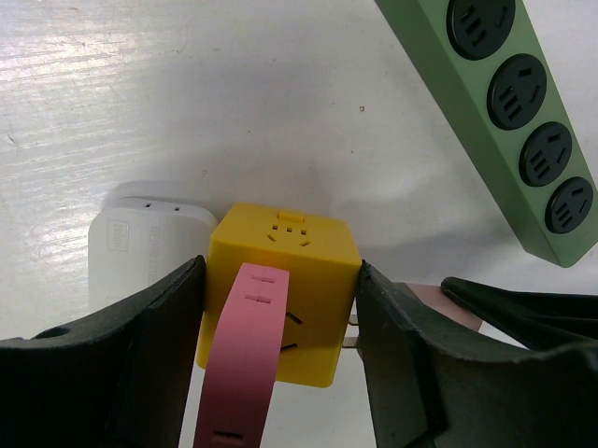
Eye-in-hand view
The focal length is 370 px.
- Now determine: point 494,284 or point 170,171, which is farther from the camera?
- point 494,284
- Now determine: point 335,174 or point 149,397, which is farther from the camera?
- point 335,174
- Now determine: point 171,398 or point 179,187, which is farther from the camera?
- point 179,187
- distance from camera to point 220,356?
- ~8.7 cm
